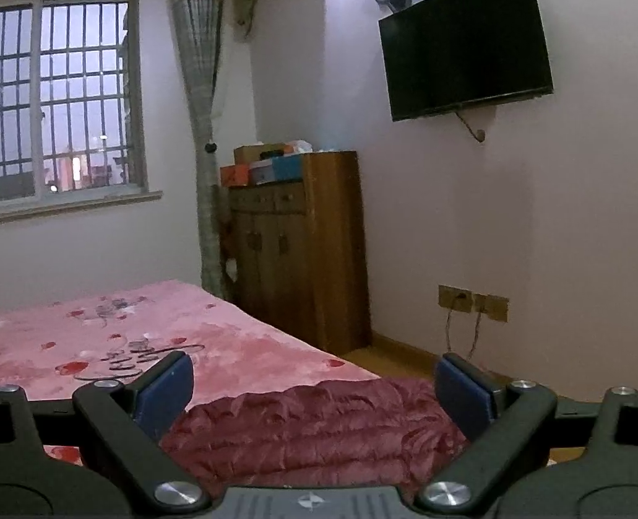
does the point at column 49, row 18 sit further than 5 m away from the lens No
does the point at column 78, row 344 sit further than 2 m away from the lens No
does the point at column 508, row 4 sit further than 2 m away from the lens No
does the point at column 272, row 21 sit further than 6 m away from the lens No
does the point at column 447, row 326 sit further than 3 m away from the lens No
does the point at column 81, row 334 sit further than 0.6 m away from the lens Yes
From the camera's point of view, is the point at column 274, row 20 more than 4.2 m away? No
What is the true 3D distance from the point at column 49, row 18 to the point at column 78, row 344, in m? 2.19
